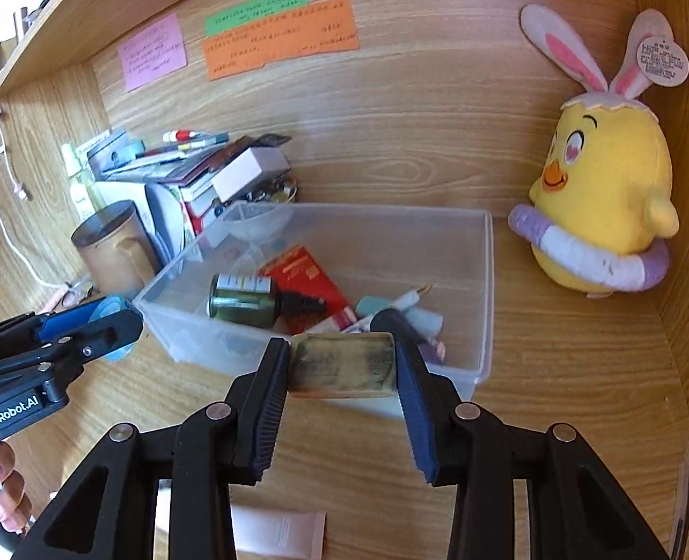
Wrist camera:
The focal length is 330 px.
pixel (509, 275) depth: 29.6 cm.
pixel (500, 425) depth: 7.1 cm.
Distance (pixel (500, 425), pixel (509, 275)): 25.8 cm.
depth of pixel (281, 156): 40.0 cm.
